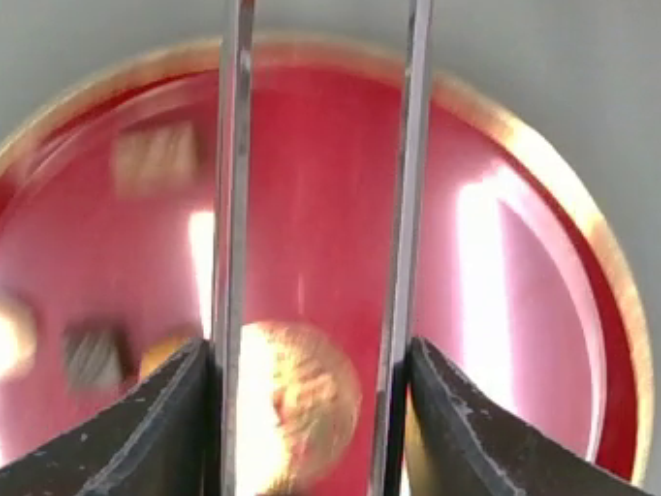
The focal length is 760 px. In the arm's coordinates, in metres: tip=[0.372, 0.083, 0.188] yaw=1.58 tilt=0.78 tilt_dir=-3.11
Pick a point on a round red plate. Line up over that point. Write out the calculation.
Round red plate: at (84, 223)
Going straight down, the gripper lands at: (321, 259)
Gap right in the image ≈ -0.099 m
Gap up in the image ≈ 0.014 m
Image right, in the arm's axes = (cos(yaw), sin(yaw)) = (cos(1.58), sin(1.58)) = (-0.009, 1.000)
Image up, in the arm's axes = (-sin(yaw), cos(yaw)) = (-1.000, -0.009)
Move = gap right × image right + gap up × image up = -0.099 × (-0.009, 1.000) + 0.014 × (-1.000, -0.009) = (-0.013, -0.099) m
Target = tip + move = (0.372, 0.083) + (-0.013, -0.099) = (0.359, -0.016) m
Distance to move = √((-0.013)² + (-0.099)²) = 0.100 m
Lined up before the move (within 0.02 m)? 0.100 ≥ 0.02, so no
